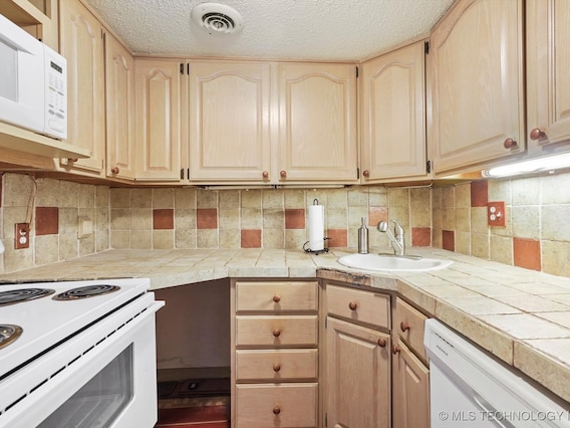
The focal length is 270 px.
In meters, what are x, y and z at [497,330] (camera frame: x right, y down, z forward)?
(0.44, 0.24, 0.54)

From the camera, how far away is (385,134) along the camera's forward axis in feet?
4.84

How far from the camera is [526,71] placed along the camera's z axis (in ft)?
2.59

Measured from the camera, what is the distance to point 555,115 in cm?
69

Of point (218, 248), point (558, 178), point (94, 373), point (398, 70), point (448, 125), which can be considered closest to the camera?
point (94, 373)

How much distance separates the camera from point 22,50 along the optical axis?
775mm

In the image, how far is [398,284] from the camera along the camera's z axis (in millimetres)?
991

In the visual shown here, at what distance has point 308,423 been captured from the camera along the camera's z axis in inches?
50.0

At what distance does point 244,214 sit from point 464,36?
1.46 metres

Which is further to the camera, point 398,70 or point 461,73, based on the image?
point 398,70

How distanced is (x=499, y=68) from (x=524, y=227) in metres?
0.65

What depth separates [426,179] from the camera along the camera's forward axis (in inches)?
53.4

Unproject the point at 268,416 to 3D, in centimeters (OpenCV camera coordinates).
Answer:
(-7, 94, 128)

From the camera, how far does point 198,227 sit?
1.85m

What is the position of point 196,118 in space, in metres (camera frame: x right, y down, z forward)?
(-0.50, -0.54, 1.57)

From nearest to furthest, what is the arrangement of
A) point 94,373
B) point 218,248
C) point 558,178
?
point 94,373, point 558,178, point 218,248

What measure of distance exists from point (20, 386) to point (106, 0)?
55.9 inches

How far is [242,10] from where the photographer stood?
48.0 inches

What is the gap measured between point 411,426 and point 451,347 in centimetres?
50

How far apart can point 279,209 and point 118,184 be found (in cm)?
100

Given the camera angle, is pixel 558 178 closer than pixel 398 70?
Yes

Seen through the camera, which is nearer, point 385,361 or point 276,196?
point 385,361

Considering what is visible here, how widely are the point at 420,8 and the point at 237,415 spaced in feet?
6.62
